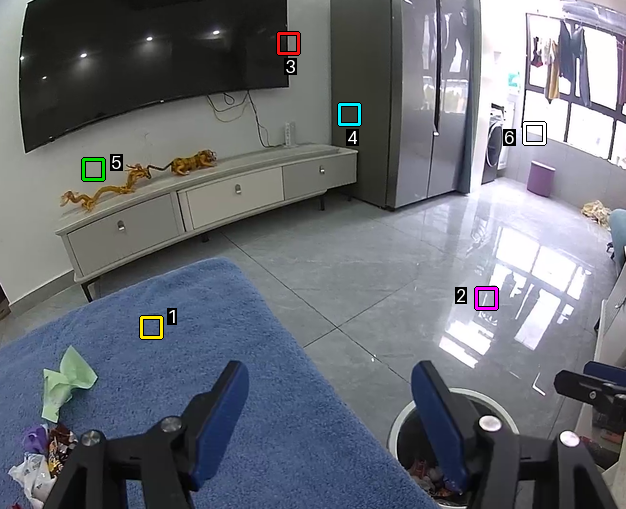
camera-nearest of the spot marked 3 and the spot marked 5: The spot marked 5
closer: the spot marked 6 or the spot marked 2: The spot marked 2
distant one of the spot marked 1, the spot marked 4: The spot marked 4
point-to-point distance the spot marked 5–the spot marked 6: 4.25 m
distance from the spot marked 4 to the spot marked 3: 0.67 m
